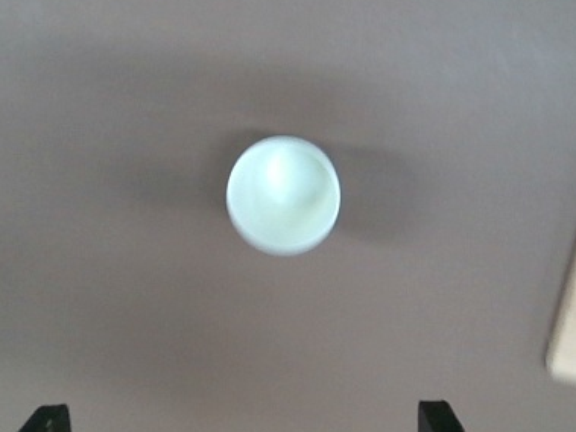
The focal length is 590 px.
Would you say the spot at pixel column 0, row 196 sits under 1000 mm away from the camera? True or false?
true
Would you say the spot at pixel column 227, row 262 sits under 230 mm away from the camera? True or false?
false
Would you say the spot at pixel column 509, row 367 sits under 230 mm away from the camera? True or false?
false
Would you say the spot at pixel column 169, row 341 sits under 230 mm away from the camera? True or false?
false
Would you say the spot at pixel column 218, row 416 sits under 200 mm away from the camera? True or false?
false
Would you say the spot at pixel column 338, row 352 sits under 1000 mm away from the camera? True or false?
true
